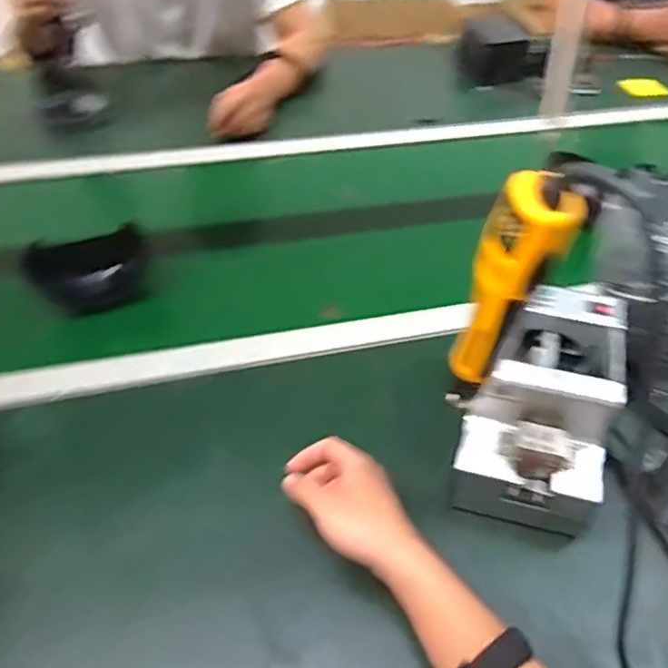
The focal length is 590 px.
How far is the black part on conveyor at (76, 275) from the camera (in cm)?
72.9
